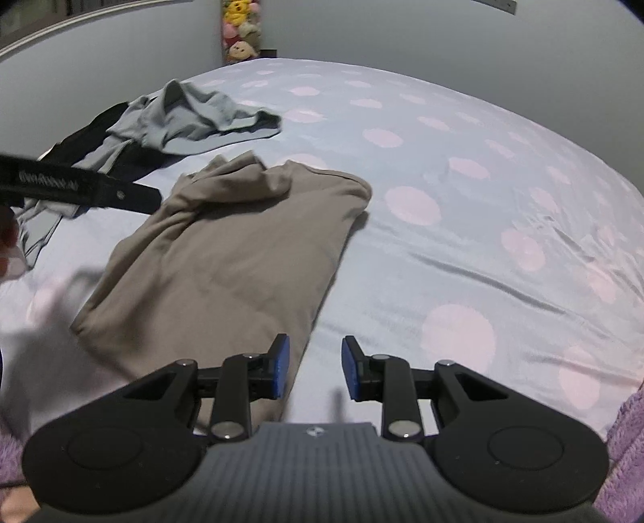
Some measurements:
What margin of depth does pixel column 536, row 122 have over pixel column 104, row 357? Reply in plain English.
Around 41.7 in deeper.

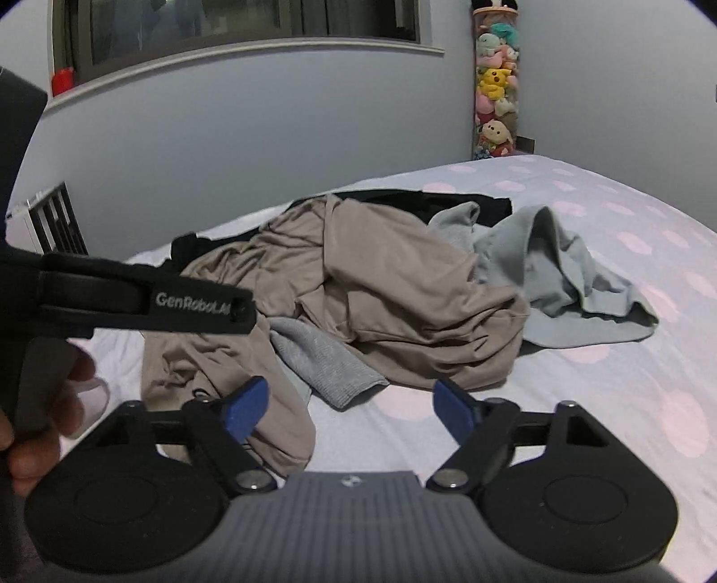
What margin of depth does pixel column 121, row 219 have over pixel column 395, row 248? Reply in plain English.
Around 28.7 in deeper.

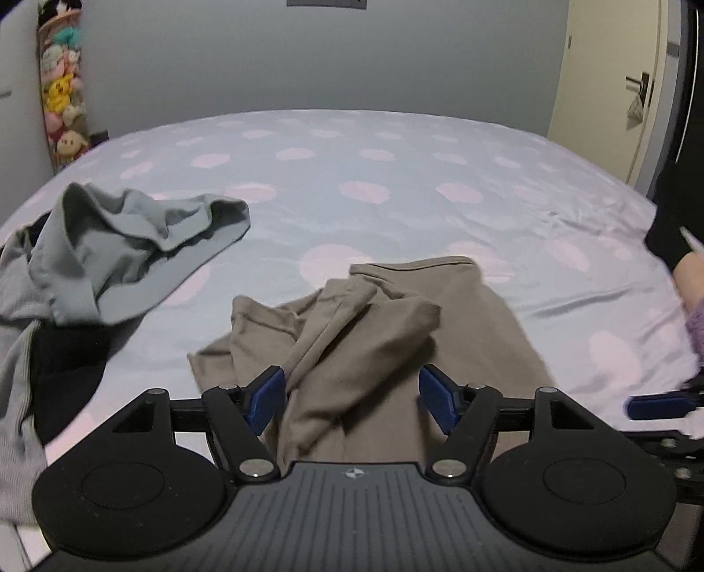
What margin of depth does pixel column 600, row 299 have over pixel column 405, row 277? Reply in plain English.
Around 2.4 in deeper.

